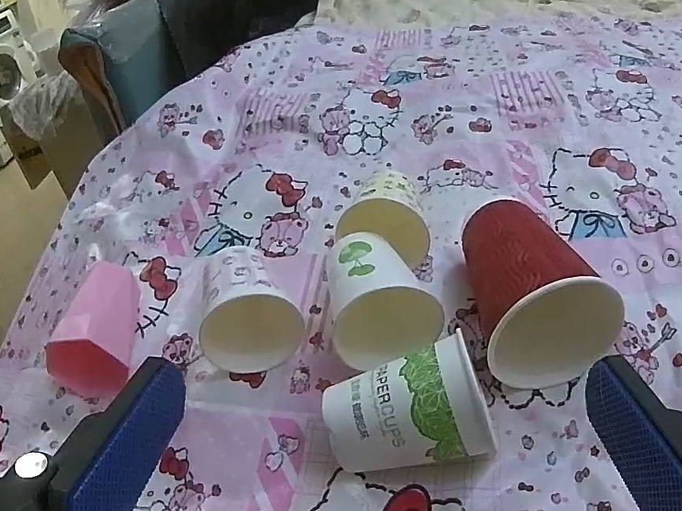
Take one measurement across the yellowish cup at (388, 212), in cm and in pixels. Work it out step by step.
Real size ≈ 5.8 cm
Edges: (354, 198), (428, 228)
Size in the image = √((428 - 354)² + (228 - 198)²) = 80 px
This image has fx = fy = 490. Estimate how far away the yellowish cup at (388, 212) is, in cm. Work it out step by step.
Depth = focal length · real size / size in the image = 490 · 5.8 / 80 = 35.5 cm
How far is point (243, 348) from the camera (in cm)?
31.0
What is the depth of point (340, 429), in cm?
23.6
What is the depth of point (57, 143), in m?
0.846
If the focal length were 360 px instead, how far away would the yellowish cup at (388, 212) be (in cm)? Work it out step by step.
Depth = focal length · real size / size in the image = 360 · 5.8 / 80 = 26.1 cm
